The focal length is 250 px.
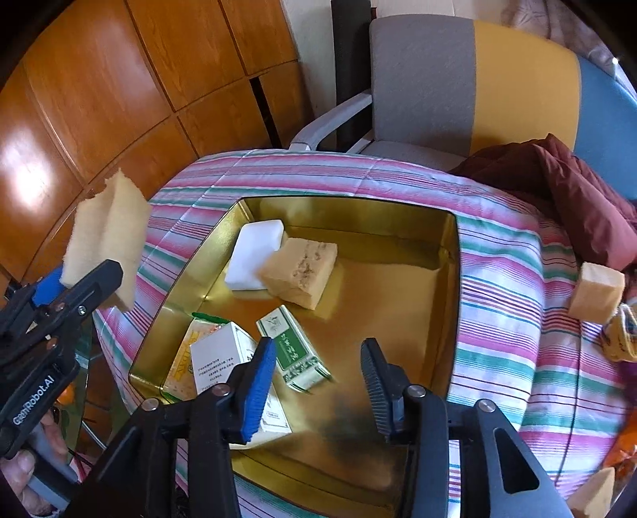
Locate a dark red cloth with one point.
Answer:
[565,183]

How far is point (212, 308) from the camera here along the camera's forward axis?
28.0cm

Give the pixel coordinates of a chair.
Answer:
[458,84]

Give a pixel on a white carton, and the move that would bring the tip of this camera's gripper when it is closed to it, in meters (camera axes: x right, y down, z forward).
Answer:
(227,359), offset (-0.071, 0.026, 0.047)

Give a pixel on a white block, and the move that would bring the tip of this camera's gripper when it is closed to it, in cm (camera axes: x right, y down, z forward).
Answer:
[255, 255], offset (-7.5, -6.5, 15.7)

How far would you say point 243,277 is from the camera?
0.273 metres

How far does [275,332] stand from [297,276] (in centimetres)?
5.8

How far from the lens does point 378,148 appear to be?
788 millimetres

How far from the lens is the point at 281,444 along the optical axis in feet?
0.583

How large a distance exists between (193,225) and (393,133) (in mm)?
775

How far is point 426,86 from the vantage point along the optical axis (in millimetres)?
570

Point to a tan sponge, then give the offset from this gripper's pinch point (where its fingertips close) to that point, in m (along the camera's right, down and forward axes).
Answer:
[303, 271], offset (-0.015, -0.044, 0.108)

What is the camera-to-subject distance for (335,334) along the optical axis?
22.9cm

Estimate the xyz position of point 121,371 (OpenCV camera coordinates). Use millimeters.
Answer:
(-286, 135, 254)

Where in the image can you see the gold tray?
(454,255)

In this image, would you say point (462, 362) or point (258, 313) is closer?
point (462, 362)

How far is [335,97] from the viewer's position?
105.5 cm

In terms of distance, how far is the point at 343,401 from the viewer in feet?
0.628

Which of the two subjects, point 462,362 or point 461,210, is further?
point 461,210

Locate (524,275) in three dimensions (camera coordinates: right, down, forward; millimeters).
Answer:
(238, -4, 207)

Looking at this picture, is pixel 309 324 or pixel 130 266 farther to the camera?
pixel 309 324

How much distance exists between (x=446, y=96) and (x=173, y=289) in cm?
90.3

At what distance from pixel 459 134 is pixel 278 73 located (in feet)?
2.814
